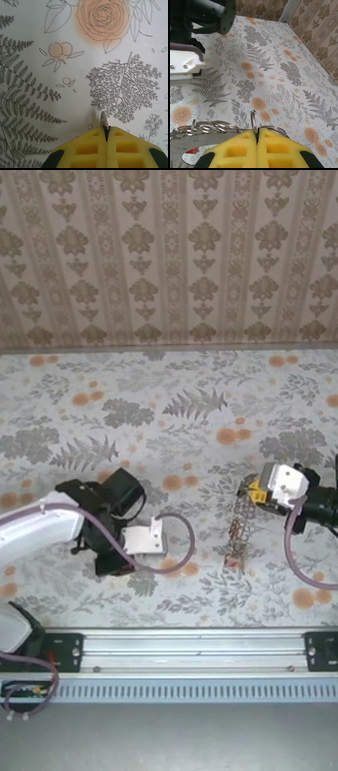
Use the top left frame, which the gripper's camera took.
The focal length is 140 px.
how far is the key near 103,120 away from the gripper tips 0.7 in
